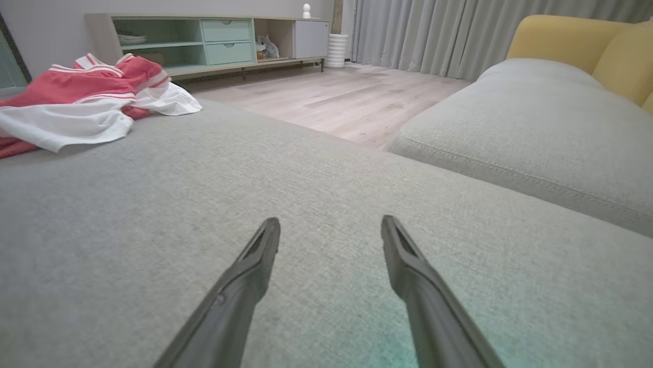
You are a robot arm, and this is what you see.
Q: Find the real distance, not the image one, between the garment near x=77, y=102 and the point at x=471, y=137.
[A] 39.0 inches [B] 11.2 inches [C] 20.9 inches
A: C
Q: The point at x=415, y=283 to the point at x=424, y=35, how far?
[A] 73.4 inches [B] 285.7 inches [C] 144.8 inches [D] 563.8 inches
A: C
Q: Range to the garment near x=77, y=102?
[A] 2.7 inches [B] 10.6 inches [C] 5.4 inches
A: B
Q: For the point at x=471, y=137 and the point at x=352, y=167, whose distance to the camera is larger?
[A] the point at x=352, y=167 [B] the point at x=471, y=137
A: B
